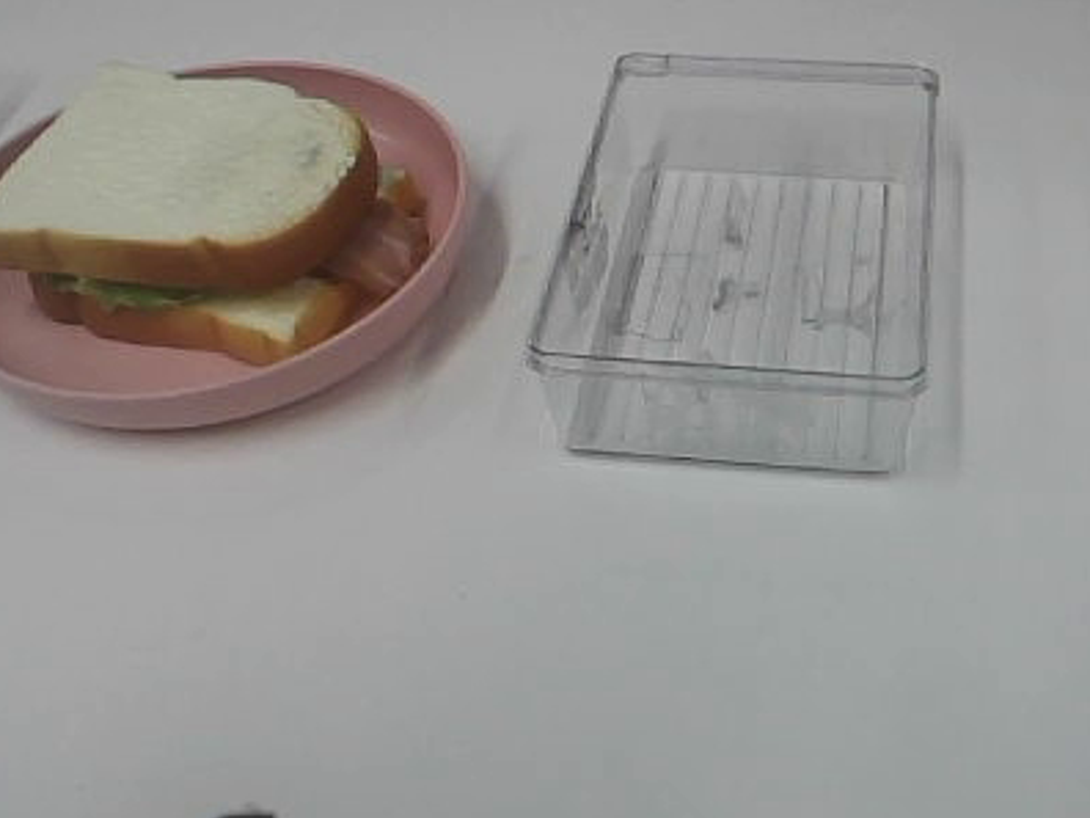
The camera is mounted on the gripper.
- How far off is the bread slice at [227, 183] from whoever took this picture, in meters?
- 0.502 m
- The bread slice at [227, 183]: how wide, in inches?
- 5.1 in
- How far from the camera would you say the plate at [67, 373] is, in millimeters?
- 510 mm
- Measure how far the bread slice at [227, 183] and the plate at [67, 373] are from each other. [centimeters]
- 9.2 cm
